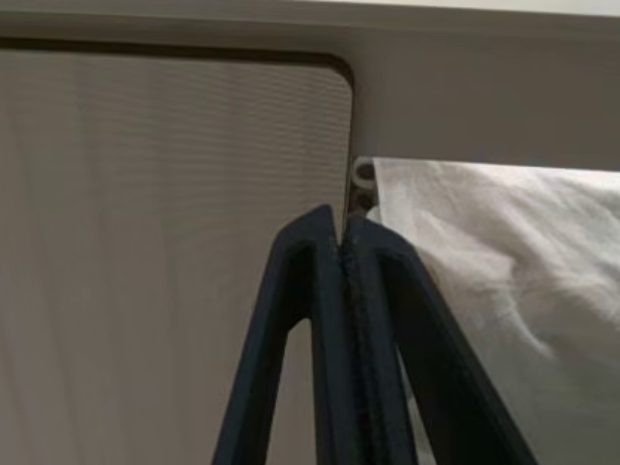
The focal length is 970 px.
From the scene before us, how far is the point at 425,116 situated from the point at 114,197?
203 mm

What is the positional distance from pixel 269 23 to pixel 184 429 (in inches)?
14.50

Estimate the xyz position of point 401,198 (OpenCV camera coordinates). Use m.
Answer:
(0.083, -0.030, 0.910)

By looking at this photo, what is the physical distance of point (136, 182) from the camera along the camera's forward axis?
2.025 feet

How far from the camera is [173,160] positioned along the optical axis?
60.3 centimetres

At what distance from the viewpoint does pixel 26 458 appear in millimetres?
821

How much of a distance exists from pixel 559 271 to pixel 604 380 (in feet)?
0.35

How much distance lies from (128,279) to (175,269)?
0.04 meters

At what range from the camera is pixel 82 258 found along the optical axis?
2.177ft

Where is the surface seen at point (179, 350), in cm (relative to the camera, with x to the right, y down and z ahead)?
(-9.8, 8.8, 71.8)

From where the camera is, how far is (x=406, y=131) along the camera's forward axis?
597 mm

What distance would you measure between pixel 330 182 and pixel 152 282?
0.15 m

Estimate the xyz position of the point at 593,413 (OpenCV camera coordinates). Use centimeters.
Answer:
(25.4, 16.3, 88.3)

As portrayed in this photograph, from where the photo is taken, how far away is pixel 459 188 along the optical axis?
884 mm

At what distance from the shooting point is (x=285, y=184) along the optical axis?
24.04 inches

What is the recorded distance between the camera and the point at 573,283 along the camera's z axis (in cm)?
85.9

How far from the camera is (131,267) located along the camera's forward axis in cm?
66.5
